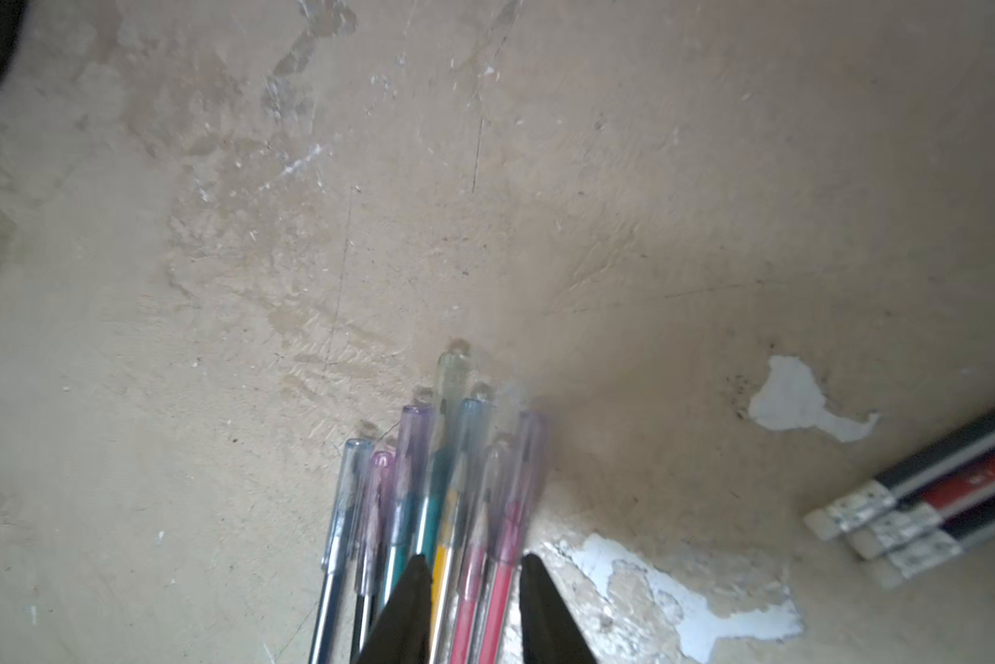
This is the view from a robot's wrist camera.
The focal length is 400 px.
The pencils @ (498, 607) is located 5 centimetres from the end effector's fingertips.
